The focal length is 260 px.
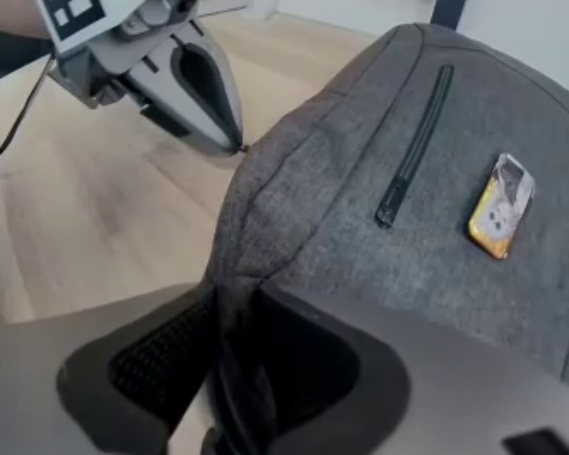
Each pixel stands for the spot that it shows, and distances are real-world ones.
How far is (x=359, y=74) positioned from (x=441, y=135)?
9.1cm

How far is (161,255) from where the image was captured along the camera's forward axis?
7.07 inches

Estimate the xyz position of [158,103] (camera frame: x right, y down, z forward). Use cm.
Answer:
(-8.2, -7.8, 14.0)

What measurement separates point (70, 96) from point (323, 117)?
367mm

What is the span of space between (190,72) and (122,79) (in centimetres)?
5.8

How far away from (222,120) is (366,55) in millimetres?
164

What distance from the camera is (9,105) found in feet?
0.809

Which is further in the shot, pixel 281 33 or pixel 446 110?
pixel 281 33

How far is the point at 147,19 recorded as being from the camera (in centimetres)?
10.6

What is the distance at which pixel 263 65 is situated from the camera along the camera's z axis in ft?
1.096

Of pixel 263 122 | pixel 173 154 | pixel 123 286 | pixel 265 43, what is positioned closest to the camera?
pixel 123 286

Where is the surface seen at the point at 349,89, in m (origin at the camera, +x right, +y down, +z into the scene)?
(0.059, -0.114, 0.199)

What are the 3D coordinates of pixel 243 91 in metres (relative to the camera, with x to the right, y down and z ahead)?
(-0.050, -0.172, 0.294)

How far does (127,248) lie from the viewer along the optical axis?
6.98 inches

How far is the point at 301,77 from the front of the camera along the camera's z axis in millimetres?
321

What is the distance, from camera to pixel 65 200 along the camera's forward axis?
0.614ft

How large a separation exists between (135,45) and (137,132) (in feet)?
0.478

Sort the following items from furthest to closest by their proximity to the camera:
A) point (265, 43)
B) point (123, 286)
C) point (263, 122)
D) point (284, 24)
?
point (284, 24) → point (265, 43) → point (263, 122) → point (123, 286)

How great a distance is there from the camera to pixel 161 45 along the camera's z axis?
0.131 meters

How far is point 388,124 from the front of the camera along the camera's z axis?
188 mm

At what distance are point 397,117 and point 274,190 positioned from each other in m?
0.121

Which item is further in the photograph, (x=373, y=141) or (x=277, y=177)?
(x=373, y=141)

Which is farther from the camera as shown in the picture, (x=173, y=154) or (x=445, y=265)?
(x=173, y=154)
